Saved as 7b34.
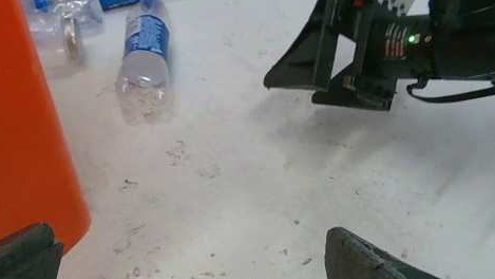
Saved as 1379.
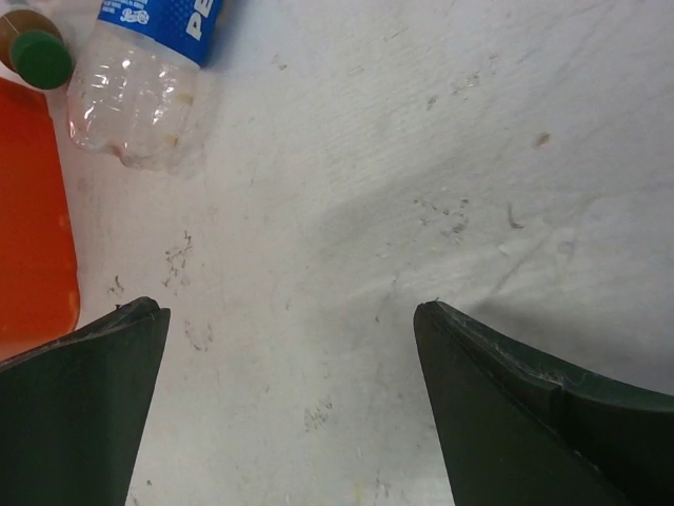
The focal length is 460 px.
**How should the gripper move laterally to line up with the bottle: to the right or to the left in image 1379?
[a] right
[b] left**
[b]

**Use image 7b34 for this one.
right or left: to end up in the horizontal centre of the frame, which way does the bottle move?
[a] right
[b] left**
[a]

